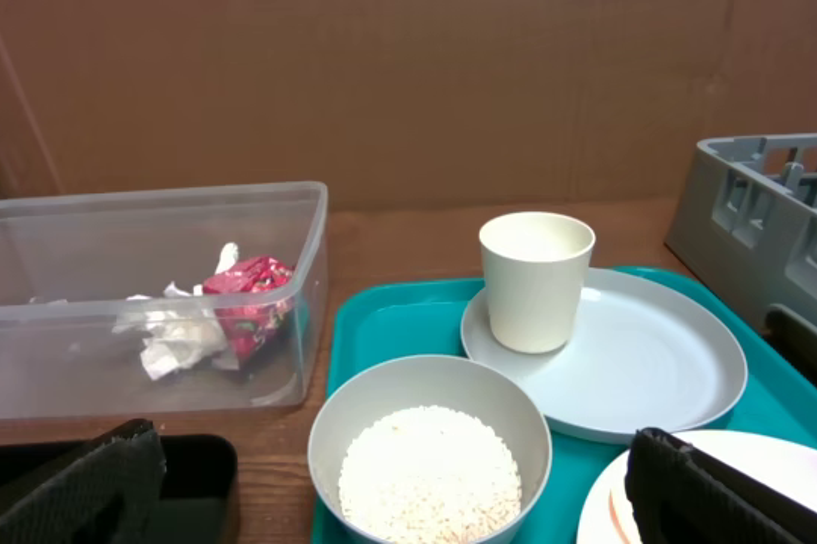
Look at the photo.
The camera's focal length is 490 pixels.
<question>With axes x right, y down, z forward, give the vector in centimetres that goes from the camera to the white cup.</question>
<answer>(10.3, -2.2, 35.9)</answer>
